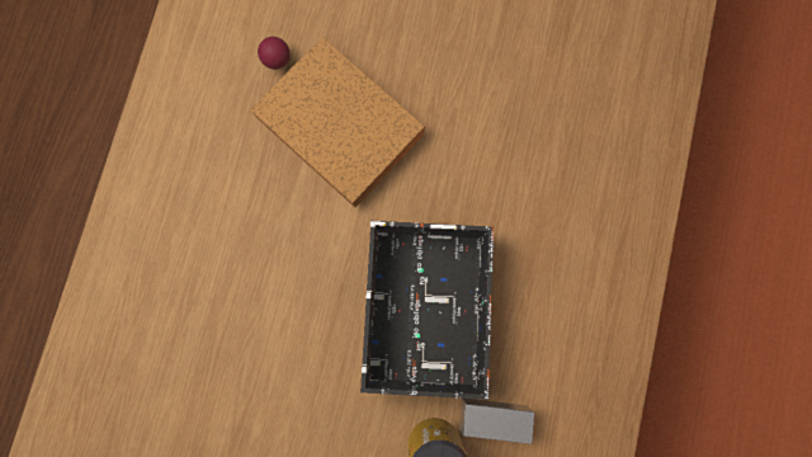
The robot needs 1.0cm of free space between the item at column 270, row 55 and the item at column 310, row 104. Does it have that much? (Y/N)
Y
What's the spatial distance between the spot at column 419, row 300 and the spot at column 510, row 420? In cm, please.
18.2cm
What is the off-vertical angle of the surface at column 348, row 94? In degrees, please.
90°
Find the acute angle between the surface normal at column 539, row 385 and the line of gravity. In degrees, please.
0°
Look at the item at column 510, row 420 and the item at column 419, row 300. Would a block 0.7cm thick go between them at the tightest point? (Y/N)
Y
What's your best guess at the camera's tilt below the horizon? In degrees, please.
82°
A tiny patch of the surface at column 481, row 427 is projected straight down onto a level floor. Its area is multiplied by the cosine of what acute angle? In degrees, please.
0°
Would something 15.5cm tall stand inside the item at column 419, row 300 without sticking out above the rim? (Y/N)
N
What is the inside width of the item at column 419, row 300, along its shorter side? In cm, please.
13.5cm
